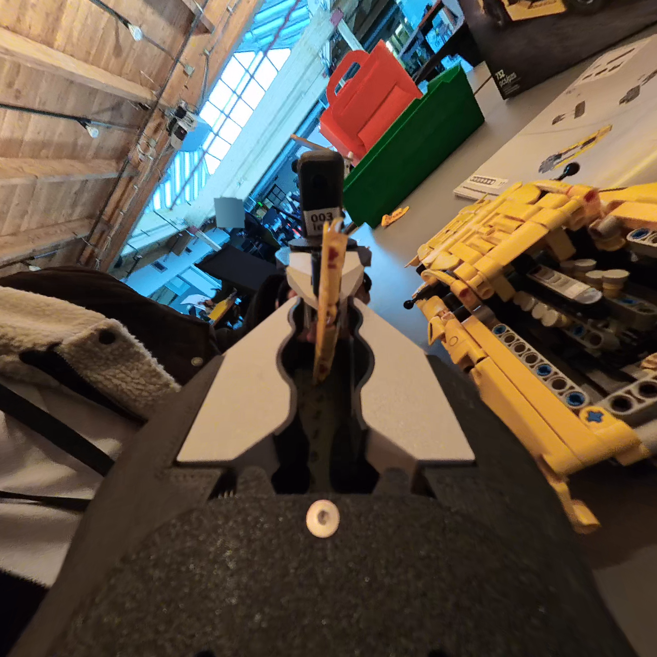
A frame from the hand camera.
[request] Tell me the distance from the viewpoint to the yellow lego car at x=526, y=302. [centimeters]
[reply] It's about 14.2 cm away.
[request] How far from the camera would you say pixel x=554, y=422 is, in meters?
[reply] 0.094 m.
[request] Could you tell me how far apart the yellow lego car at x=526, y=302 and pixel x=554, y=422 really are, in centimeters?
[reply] I'd say 7.0 cm.
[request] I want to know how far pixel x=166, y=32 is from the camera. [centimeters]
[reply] 346.8 cm or so.
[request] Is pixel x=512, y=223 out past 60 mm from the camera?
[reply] Yes.
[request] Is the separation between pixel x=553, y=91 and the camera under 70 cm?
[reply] Yes.
